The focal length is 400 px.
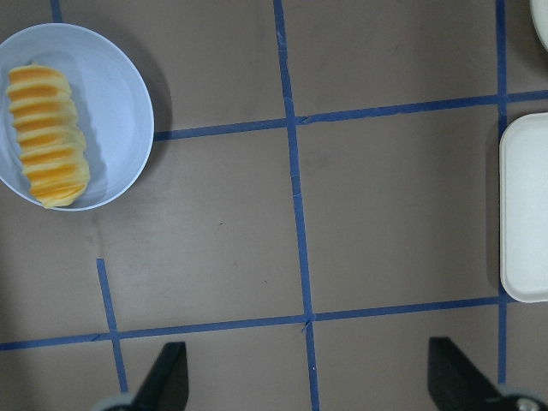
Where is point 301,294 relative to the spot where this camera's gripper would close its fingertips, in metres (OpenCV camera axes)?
(0.020, 0.052, 0.330)

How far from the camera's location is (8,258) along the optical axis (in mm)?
487

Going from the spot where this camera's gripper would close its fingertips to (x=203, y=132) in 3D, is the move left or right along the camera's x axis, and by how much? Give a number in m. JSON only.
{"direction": "left", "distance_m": 0.095}

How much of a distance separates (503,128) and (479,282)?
18.4 centimetres

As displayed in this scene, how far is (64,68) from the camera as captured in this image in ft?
1.459

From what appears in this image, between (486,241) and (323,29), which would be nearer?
(323,29)

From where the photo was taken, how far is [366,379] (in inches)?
20.03

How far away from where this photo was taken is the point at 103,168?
0.465 m

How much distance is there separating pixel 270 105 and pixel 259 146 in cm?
4.8

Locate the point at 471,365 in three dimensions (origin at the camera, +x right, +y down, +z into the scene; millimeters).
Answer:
(60, 49, 122)

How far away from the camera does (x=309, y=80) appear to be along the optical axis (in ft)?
1.461

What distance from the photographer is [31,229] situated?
0.481 meters

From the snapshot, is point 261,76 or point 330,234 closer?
point 261,76

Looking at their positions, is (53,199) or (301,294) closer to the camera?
(53,199)

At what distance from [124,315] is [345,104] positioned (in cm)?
37.1

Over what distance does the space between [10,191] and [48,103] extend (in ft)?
0.439

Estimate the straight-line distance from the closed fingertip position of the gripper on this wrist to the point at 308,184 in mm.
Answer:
318

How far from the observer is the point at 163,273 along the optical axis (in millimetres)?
487

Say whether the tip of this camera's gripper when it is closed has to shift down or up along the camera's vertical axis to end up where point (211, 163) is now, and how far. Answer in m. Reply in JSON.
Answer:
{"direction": "up", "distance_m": 0.107}

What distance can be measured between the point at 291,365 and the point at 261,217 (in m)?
0.195

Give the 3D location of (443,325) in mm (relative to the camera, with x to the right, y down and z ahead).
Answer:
(209, 149, 494)

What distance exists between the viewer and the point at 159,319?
49.8 centimetres

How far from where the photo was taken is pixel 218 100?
45.1cm

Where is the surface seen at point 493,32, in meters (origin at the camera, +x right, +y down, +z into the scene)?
(0.238, -0.189, 0.434)

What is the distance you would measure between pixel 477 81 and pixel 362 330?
32.1 cm
